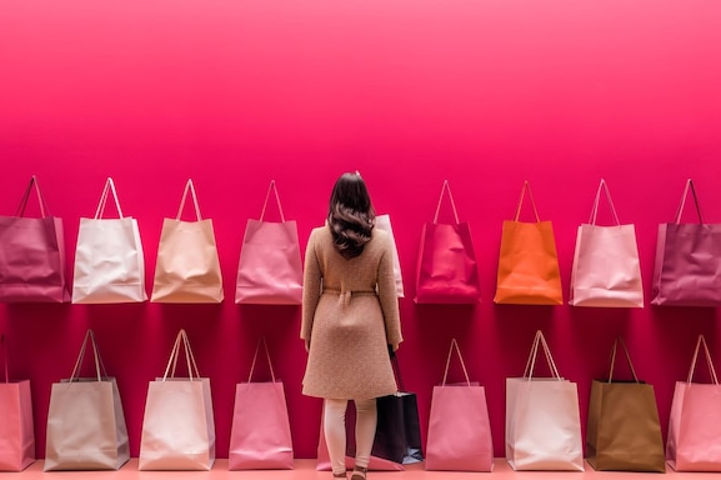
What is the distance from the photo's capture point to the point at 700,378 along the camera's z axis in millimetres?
4394

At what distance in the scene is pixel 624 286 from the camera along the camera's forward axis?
4076 mm

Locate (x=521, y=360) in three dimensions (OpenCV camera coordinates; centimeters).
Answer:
(102, 77, 438)

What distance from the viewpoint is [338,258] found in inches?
134

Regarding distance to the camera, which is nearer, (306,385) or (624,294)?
(306,385)

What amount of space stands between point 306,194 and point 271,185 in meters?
0.23

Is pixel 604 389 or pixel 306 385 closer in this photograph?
pixel 306 385

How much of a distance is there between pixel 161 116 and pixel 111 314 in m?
1.30

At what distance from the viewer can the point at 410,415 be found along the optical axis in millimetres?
4034

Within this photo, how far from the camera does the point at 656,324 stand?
14.4ft

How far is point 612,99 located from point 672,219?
2.83 feet

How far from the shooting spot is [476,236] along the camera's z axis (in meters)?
4.43

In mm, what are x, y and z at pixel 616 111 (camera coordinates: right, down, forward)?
(1650, -825, 4443)

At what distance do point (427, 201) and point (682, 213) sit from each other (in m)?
1.65

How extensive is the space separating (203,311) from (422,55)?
217 cm

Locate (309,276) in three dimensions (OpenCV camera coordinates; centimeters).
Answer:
(-26, 19, 345)

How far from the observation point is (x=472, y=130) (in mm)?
4440

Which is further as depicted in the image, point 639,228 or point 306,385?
point 639,228

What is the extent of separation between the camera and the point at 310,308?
3.46m

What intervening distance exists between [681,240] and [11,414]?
162 inches

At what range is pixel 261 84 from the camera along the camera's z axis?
4.42m
